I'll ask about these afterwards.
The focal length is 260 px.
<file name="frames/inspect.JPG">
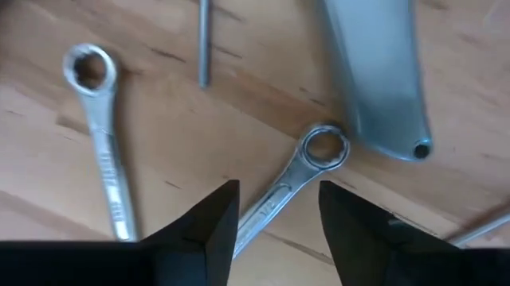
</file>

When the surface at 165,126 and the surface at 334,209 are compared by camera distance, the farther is the surface at 165,126.
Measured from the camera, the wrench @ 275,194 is 0.12 meters away.
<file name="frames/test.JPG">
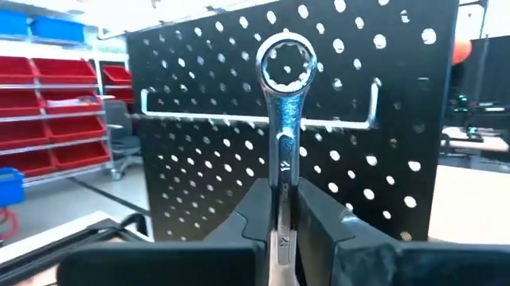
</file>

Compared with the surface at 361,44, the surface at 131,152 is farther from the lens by 3.45 meters.
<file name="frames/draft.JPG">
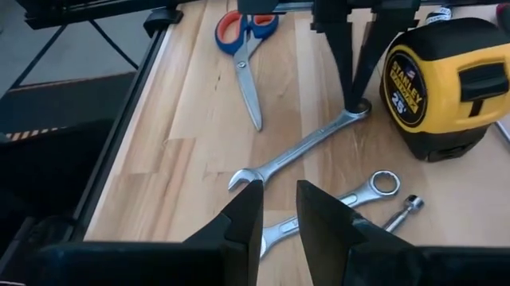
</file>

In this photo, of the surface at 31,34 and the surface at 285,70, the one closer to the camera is the surface at 285,70.
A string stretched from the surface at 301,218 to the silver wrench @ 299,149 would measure 0.13 meters.
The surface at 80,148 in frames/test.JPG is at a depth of 3.18 meters.
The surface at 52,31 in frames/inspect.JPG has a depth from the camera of 0.10 meters.
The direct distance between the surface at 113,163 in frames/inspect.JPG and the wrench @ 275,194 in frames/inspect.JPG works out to 0.07 meters.
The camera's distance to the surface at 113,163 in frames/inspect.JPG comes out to 0.11 meters.
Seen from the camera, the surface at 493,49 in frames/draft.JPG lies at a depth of 0.14 meters.
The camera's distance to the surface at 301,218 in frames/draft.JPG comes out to 0.10 meters.
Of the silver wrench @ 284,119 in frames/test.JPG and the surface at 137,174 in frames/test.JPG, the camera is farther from the surface at 137,174 in frames/test.JPG.
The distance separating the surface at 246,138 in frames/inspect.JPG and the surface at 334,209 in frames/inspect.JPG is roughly 0.05 meters.
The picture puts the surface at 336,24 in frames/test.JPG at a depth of 0.17 meters.
